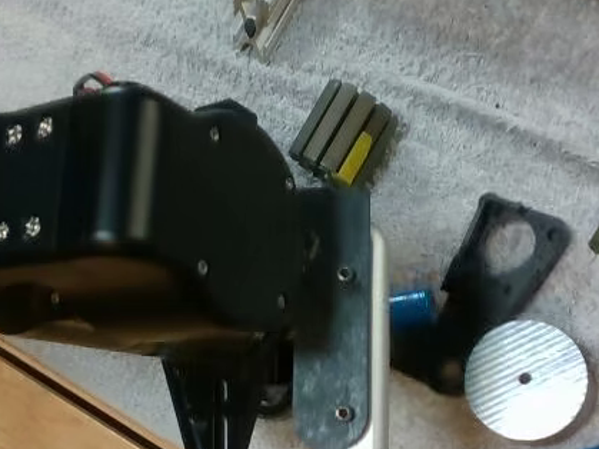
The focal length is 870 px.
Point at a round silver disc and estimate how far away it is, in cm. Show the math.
Location: (525, 376)
Edges: (472, 353), (581, 408)
Span in the image = √((581 − 472)² + (408 − 353)²) = 122 px
Real span ≈ 4.9 cm
Distance = focal length × real span / span in the image = 870 × 4.9 / 122 = 34.9 cm
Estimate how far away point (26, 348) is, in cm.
50.7
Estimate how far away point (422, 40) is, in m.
0.45
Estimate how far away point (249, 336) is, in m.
0.25
